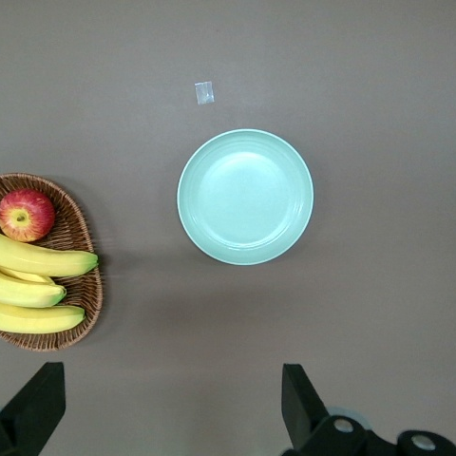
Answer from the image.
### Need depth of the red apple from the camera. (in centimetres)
approximately 50.1 cm

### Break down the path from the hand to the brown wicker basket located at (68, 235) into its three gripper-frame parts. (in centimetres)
left 18.9 cm, up 2.2 cm, forward 40.6 cm

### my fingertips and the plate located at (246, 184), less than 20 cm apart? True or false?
false

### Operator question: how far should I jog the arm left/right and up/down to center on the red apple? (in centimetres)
left 22.6 cm, up 6.1 cm

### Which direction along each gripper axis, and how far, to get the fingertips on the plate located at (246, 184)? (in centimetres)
right 8.3 cm, up 9.9 cm, forward 39.8 cm

